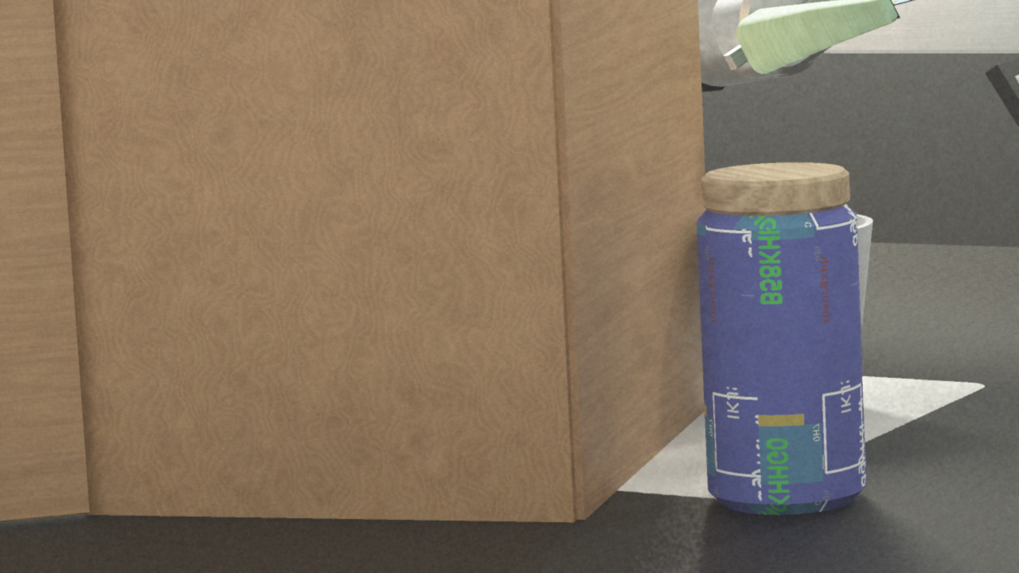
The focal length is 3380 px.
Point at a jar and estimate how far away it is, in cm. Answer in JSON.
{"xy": [781, 338], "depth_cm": 143.5}
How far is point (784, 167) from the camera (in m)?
1.47
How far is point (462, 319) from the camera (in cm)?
145.8
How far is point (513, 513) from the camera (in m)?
1.47
